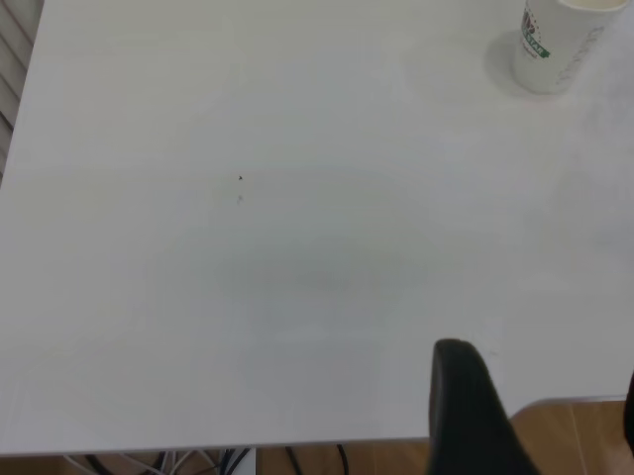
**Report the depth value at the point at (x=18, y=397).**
19.0 in

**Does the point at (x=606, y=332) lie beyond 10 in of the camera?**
yes

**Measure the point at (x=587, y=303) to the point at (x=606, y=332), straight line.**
1.0 in

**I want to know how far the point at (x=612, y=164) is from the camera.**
22.0 in

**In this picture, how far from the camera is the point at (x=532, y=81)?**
23.1 in

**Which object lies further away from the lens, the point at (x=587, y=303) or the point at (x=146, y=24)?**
the point at (x=146, y=24)

